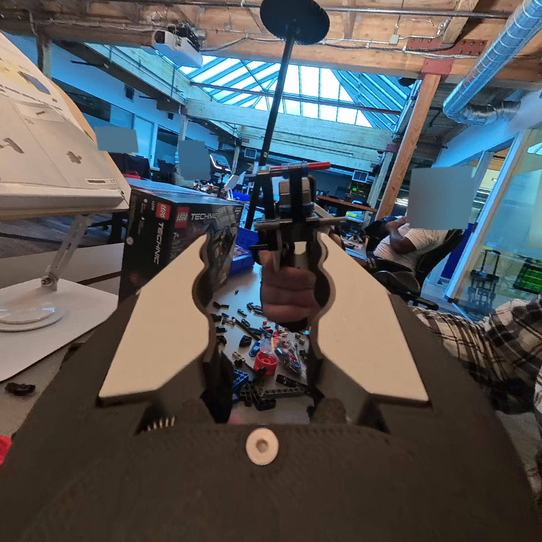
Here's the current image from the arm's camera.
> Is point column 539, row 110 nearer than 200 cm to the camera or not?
no
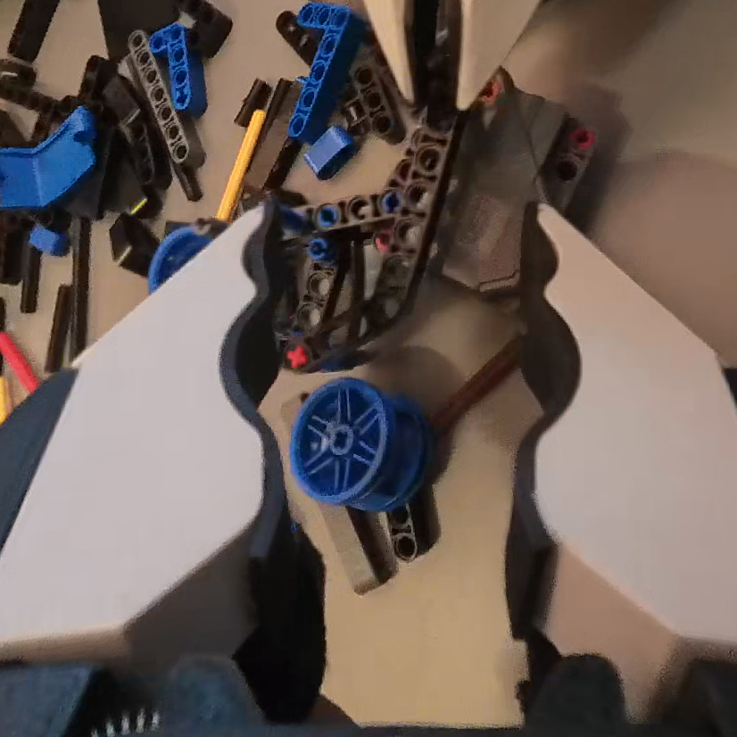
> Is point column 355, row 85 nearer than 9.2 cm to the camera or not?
no
